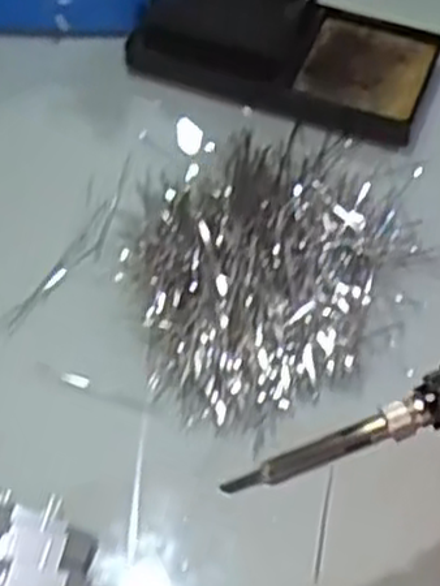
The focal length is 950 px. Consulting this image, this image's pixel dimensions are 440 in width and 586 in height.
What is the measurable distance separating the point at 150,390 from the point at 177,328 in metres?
0.032

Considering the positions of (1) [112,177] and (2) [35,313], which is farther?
(1) [112,177]

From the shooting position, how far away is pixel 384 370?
1.366 ft

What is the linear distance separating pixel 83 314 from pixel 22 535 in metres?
0.106

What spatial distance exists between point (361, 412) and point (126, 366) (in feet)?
0.338

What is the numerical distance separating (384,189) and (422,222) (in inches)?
1.08

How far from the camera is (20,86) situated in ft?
1.679

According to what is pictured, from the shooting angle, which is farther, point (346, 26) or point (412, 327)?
point (346, 26)

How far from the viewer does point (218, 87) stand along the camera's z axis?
20.03 inches

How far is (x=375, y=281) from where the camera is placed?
1.444 feet

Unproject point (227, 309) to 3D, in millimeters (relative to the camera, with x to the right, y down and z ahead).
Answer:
(3, 7, 423)

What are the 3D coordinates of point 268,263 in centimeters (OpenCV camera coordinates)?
(2.2, -1.3, 43.0)

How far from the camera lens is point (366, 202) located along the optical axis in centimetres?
46.7

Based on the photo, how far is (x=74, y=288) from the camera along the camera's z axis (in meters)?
0.439

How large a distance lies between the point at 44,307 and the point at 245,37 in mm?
181

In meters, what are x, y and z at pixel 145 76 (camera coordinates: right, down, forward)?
(-0.041, -0.119, 0.520)

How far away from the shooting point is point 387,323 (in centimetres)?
42.8

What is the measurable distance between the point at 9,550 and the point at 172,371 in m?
0.099

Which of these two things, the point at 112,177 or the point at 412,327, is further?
the point at 112,177

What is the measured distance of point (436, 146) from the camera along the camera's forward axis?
490 mm

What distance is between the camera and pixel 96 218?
45.9 centimetres
